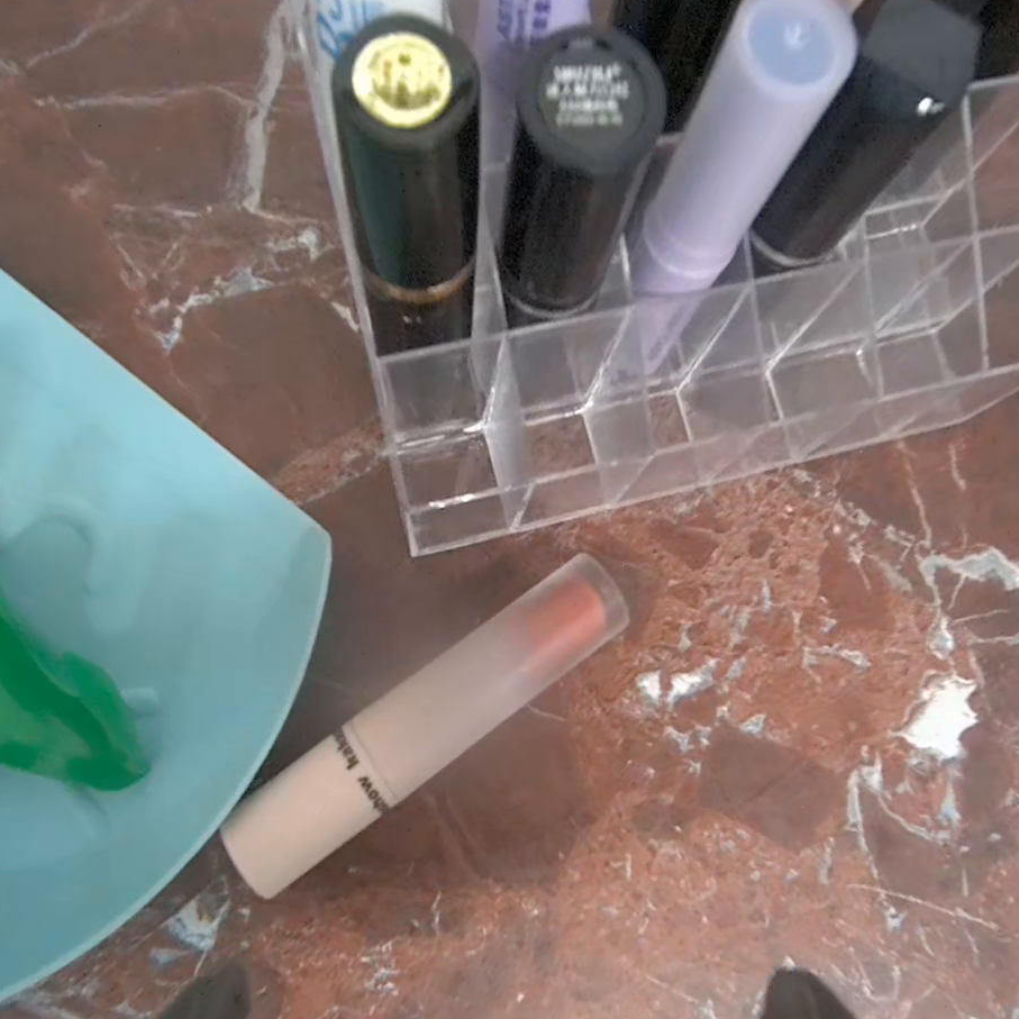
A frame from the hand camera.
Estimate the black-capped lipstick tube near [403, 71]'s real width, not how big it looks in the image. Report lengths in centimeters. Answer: 1.8
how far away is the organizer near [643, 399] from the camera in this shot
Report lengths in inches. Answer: 7.0
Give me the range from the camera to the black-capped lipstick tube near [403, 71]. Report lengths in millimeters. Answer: 94
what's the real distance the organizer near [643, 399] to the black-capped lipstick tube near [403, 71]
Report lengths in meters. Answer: 0.098
